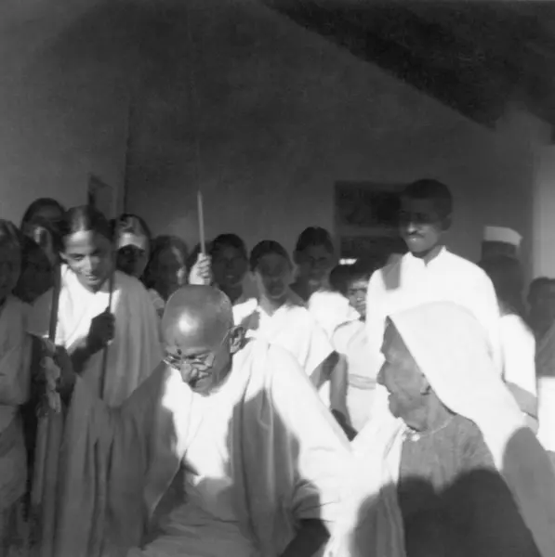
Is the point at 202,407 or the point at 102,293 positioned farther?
the point at 102,293

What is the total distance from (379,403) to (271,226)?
69 centimetres

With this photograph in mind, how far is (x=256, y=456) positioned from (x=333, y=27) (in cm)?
144

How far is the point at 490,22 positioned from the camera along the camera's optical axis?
2883 millimetres

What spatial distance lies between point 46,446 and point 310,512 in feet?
2.92

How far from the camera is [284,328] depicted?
3.05 m

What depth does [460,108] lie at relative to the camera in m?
2.88

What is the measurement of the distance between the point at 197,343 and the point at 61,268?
2.83 ft

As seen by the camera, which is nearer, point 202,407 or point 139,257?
point 202,407

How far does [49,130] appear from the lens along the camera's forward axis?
9.80ft

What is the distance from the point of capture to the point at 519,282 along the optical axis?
111 inches

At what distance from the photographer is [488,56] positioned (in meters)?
2.88

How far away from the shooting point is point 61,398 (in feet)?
8.96

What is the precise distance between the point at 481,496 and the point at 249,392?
74cm

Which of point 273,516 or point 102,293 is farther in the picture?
point 102,293

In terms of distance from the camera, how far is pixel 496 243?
2.80m

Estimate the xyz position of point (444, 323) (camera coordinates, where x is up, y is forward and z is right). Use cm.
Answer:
(-11, 209, 40)

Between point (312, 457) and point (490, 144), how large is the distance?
3.92ft

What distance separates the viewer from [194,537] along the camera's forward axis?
2.48 metres

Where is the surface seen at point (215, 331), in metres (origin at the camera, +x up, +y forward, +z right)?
(-0.15, 2.39, -0.17)

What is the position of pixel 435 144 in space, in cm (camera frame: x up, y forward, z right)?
(44, 288, 52)
